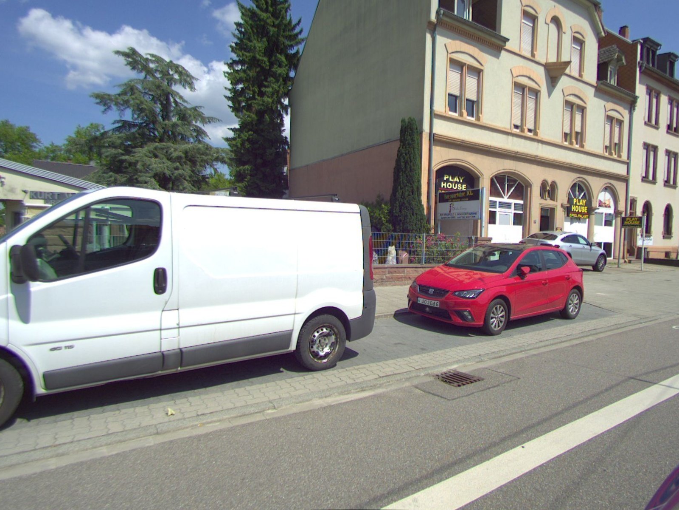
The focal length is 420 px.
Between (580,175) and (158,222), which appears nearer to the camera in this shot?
(158,222)

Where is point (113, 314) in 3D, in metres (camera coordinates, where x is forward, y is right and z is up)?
(3.73, -1.94, -0.49)

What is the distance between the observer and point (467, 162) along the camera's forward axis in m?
16.8

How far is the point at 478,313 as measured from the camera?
21.9ft

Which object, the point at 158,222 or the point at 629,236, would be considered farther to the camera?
the point at 629,236

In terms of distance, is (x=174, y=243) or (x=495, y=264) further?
(x=495, y=264)

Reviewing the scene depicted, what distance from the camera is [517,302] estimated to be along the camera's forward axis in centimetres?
712

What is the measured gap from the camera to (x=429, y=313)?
282 inches

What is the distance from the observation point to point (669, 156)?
26.7 m

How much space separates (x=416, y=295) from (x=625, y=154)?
2263 centimetres

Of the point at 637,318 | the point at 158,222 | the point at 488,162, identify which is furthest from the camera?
the point at 488,162

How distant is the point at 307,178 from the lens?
23958mm

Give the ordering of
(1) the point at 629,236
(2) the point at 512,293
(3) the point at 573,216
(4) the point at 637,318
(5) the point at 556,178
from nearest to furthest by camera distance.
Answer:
(2) the point at 512,293, (4) the point at 637,318, (5) the point at 556,178, (3) the point at 573,216, (1) the point at 629,236

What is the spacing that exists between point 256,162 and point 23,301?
23.0 meters

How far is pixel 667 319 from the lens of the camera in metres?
8.32

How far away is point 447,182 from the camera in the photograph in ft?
54.7

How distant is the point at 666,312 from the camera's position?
9.17 m

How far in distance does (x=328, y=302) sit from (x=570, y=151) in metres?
20.2

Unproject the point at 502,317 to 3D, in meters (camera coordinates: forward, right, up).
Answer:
(7.03, 2.77, -1.02)

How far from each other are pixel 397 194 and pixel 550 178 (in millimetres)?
9447

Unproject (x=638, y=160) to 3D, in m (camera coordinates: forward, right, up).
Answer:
(24.18, 17.80, 5.36)

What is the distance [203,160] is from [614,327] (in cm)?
5787

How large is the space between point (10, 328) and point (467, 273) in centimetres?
611
